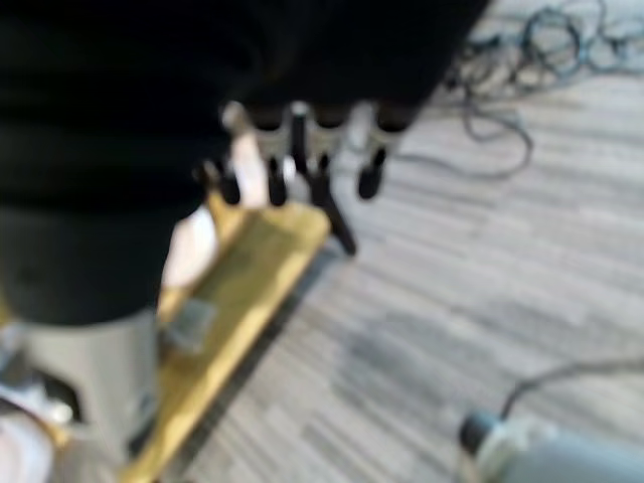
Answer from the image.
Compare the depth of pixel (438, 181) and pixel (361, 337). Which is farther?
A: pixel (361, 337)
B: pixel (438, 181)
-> B: pixel (438, 181)
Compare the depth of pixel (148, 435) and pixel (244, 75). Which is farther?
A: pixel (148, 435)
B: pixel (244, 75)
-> A: pixel (148, 435)
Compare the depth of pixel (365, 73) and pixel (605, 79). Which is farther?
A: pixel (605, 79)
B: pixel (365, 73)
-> A: pixel (605, 79)
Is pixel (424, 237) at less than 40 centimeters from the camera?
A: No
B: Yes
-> A: No
